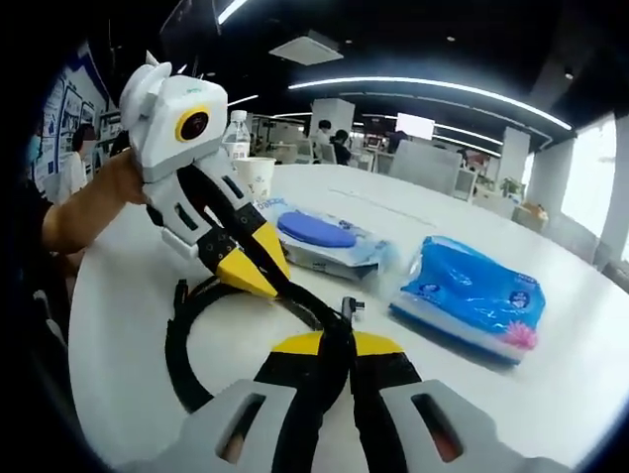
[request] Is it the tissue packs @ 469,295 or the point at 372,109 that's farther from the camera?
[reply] point at 372,109
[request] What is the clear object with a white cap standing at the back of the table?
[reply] It is a plastic bottle.
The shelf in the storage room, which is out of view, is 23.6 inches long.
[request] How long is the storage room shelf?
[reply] 23.6 inches
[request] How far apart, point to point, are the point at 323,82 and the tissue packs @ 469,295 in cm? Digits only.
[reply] 529.1
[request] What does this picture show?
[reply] A wide-angle view of a round white table in an office, where grippers with yellow tips are handling a black cable near some plastic packs.
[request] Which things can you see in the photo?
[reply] There are two grippers, a black cable, two plastic packs, a cup, a bottle, a white table, and people in an office.
